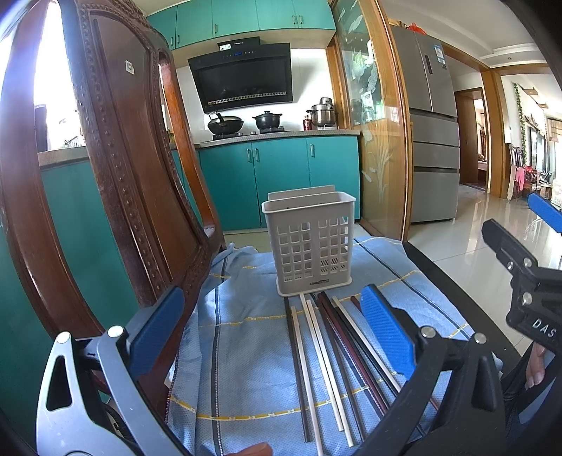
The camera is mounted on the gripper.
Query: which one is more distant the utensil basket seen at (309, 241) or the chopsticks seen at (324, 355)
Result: utensil basket
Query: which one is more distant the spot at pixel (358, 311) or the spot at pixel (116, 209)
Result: spot at pixel (358, 311)
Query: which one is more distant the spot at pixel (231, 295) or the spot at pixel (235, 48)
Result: spot at pixel (235, 48)
